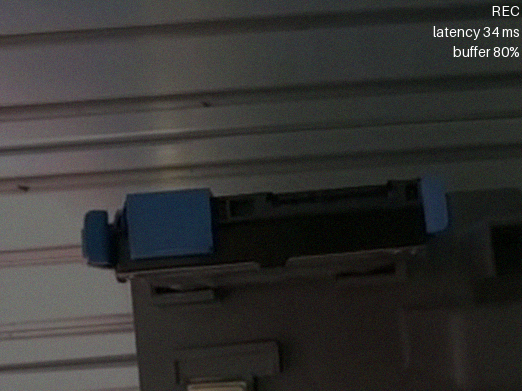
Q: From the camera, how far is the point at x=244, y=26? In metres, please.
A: roughly 0.399 m
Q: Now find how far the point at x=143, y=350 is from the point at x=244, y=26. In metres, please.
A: roughly 0.189 m
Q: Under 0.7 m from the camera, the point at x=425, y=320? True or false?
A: true
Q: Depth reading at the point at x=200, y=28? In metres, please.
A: roughly 0.399 m
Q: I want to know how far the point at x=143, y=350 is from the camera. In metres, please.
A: roughly 0.358 m
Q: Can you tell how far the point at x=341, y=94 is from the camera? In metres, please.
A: roughly 0.389 m
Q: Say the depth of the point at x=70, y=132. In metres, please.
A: roughly 0.390 m
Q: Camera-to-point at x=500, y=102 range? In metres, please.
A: roughly 0.385 m
